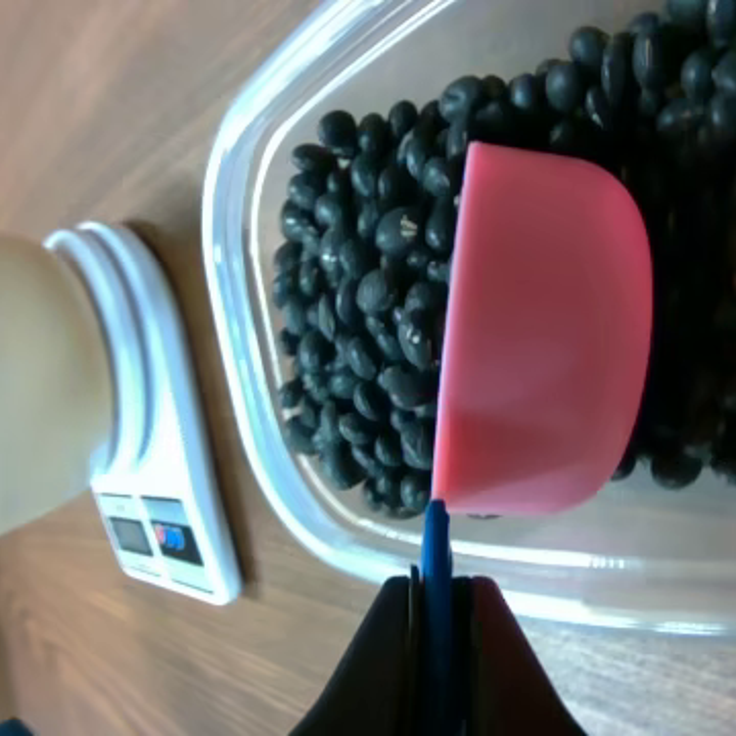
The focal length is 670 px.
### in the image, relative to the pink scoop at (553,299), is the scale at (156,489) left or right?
left

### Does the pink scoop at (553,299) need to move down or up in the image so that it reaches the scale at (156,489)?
down

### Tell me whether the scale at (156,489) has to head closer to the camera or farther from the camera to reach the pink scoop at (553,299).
closer

